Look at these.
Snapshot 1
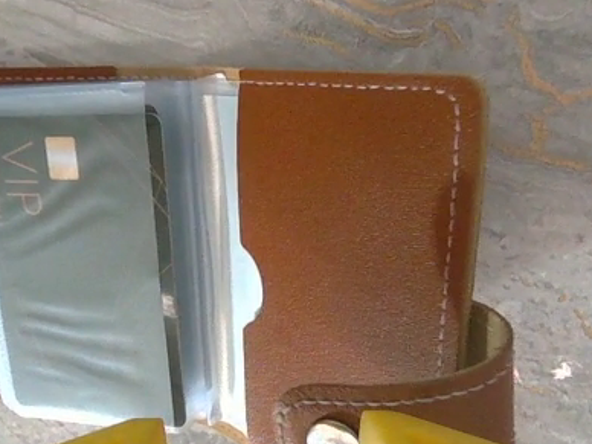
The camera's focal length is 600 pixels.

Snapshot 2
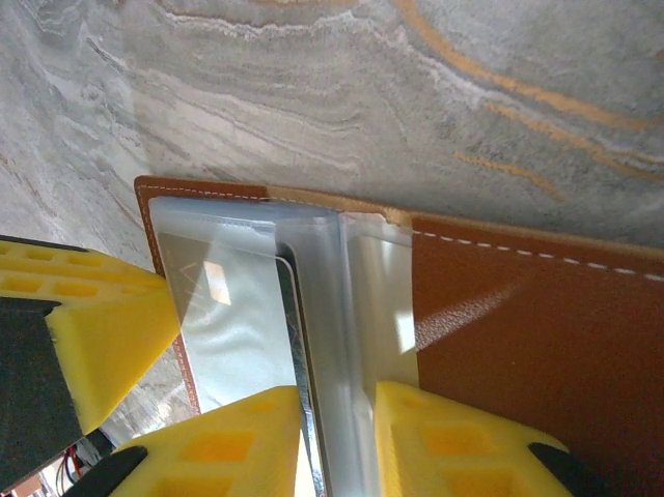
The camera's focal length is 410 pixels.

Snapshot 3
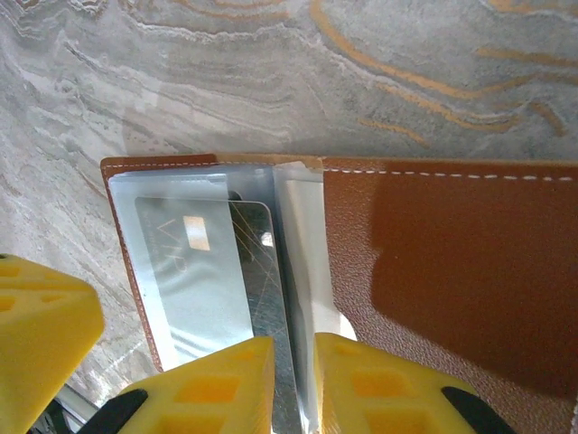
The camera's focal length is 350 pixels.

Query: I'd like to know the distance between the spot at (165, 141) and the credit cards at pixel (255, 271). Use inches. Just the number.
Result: 2.3
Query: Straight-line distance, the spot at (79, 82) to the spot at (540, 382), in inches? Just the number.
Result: 7.1
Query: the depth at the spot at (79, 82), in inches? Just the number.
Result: 5.6
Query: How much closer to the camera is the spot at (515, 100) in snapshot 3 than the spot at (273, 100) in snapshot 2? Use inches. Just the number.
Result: 0.8
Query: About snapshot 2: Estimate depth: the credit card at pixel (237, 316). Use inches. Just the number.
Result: 4.2
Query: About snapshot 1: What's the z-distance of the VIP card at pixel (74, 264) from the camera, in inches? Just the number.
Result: 6.2
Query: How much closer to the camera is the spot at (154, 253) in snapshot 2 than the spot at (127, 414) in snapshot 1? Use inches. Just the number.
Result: 1.2
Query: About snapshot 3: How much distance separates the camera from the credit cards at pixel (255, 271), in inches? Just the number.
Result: 4.2
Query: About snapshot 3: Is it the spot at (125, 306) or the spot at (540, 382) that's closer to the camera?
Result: spot at (540, 382)
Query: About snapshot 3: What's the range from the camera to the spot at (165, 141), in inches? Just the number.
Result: 5.0
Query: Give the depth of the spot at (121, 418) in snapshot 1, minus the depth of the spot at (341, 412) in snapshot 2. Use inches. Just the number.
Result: 2.6
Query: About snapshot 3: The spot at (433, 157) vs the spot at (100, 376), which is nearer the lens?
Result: spot at (433, 157)
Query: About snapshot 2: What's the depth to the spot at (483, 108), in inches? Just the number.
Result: 2.5
